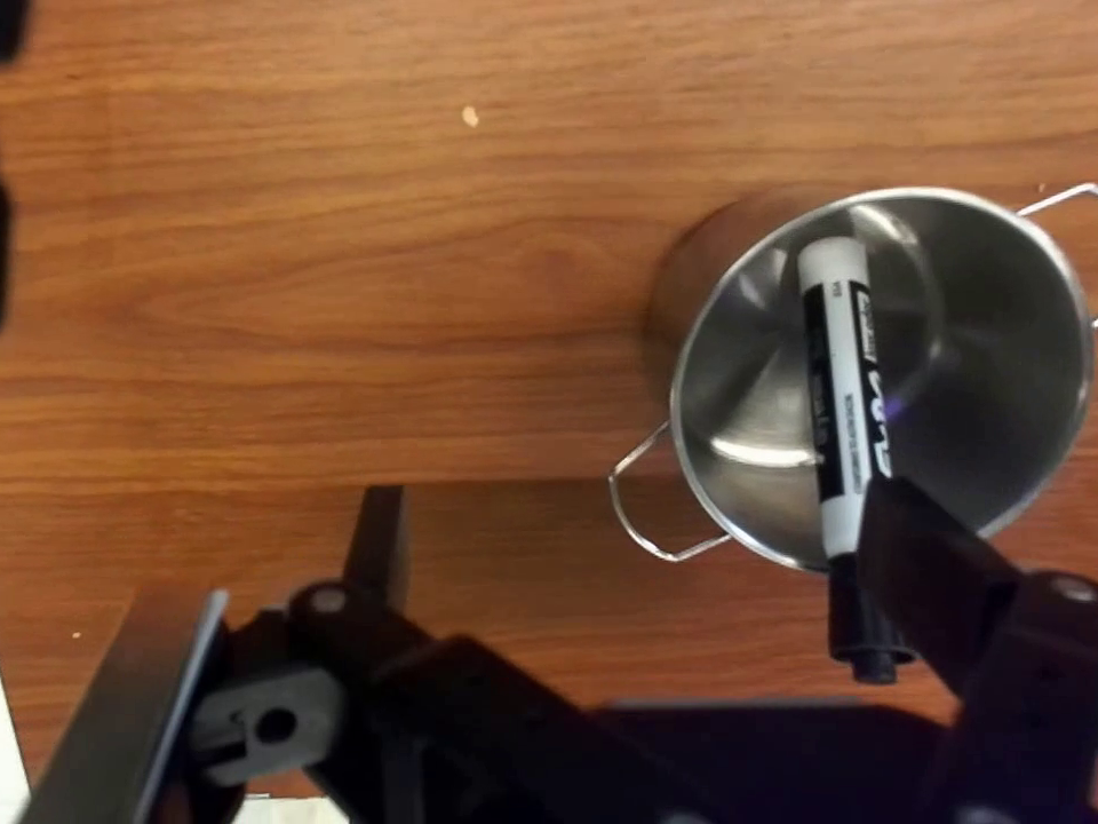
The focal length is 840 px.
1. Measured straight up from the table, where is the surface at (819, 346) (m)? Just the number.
0.039
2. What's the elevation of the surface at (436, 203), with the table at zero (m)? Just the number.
0.000
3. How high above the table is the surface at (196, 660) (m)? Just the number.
0.175
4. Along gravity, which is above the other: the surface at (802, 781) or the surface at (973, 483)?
surface at (802, 781)
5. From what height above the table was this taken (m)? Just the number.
0.258
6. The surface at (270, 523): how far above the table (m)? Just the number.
0.000
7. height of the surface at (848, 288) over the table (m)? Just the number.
0.031
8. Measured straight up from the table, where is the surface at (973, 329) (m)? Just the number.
0.028
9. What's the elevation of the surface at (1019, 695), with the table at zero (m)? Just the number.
0.184
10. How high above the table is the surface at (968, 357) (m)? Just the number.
0.028
